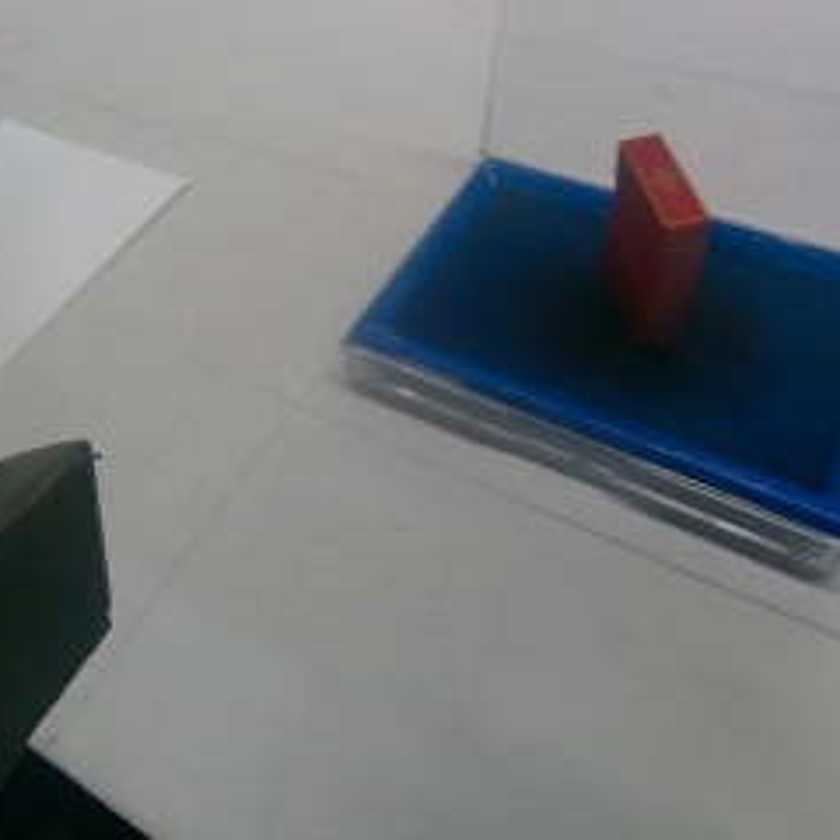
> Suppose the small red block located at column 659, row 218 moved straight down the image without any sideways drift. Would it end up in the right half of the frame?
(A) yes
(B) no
A
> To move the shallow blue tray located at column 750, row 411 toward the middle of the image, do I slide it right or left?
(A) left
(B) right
A
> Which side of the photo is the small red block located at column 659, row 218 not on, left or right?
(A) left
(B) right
A
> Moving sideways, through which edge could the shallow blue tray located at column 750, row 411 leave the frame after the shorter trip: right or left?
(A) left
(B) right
B
